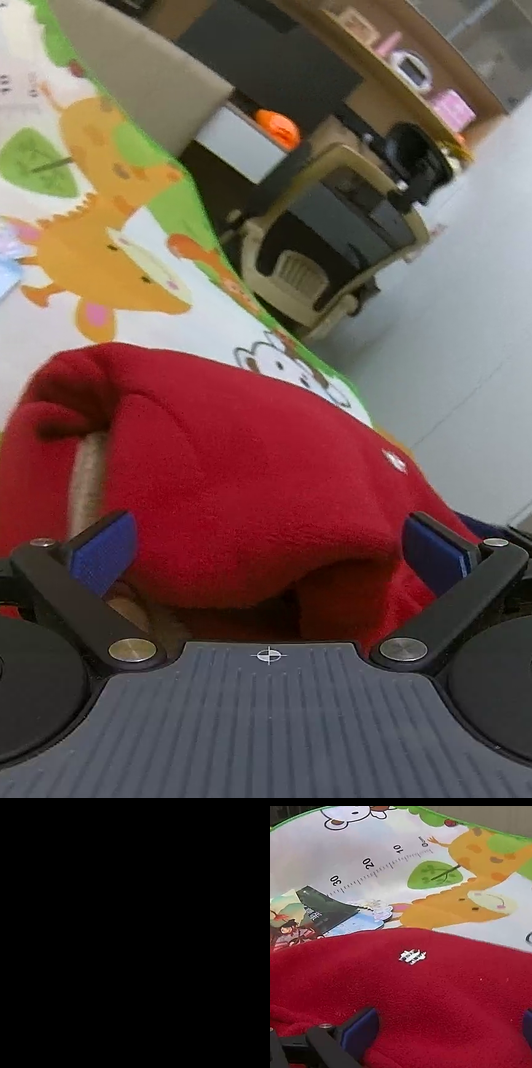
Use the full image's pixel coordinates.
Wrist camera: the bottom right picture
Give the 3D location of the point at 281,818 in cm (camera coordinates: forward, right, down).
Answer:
(236.0, -125.3, -117.9)

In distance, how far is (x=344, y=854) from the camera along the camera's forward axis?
2.333 ft

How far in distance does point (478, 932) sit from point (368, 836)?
1.588 feet

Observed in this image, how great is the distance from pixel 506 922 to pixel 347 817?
1.872 feet

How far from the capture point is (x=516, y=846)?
0.78m

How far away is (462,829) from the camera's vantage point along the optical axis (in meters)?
0.84

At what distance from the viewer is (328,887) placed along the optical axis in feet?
2.22

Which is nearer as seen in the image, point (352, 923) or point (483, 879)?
point (352, 923)

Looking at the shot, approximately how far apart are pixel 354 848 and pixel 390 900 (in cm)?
22.0

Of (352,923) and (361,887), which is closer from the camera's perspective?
(352,923)

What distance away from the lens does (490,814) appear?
142.6 cm

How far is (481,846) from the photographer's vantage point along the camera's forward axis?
2.616 feet

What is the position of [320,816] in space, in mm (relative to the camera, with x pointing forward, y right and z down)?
(724, -250, -354)

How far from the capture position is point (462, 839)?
2.683 ft

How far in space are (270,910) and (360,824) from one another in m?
0.37

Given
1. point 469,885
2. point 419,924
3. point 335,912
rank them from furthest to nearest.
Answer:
1. point 469,885
2. point 335,912
3. point 419,924

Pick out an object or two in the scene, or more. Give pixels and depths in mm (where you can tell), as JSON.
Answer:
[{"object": "red fleece", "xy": [417, 990]}, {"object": "mat", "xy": [481, 878], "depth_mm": 700}]

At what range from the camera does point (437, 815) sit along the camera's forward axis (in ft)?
2.85
